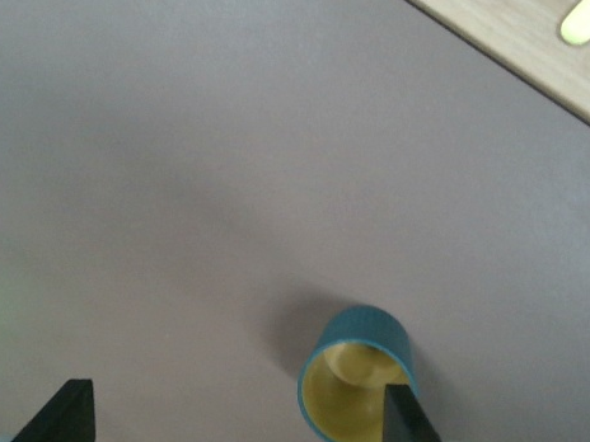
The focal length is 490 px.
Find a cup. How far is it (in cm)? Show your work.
Location: (361, 354)
Endpoints: (321, 436), (397, 320)
Apparent size = √((397 - 321)² + (436 - 320)²) = 139 px
Real size ≈ 11.0 cm
Distance from the camera = focal length · real size / apparent size = 490 · 11.0 / 139 = 38.8 cm
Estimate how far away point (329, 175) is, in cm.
41.8
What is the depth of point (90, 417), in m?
0.152
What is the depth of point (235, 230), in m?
0.444
